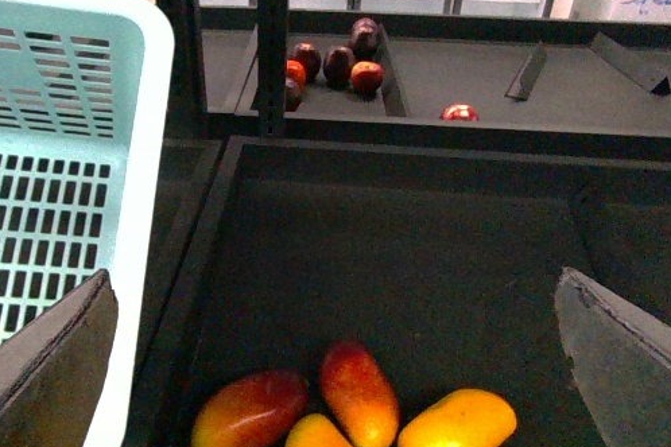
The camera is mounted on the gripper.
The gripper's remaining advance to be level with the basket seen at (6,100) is 31.5 centimeters.
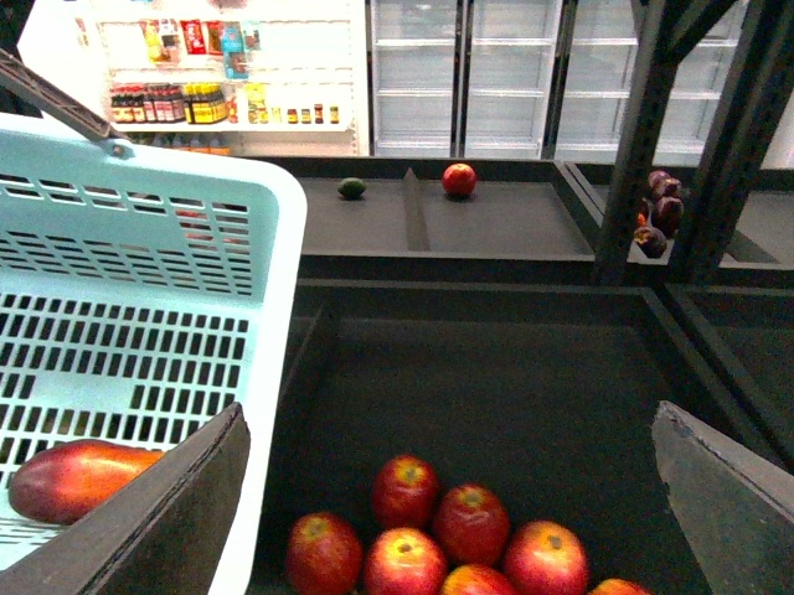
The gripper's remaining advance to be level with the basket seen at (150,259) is 31.0 centimeters.
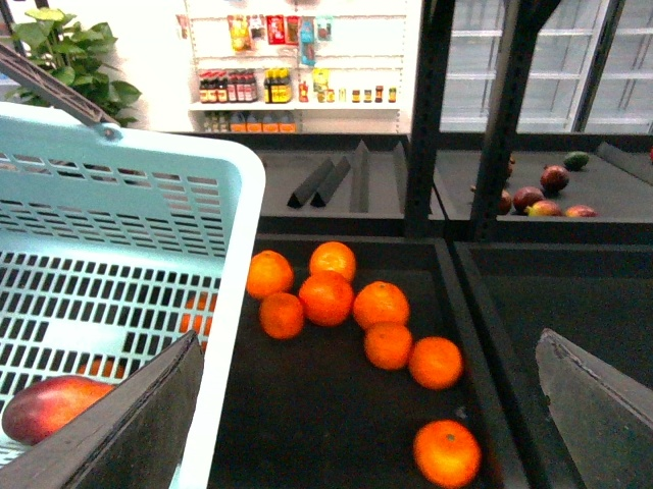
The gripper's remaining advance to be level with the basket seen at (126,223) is 30.3 centimeters.
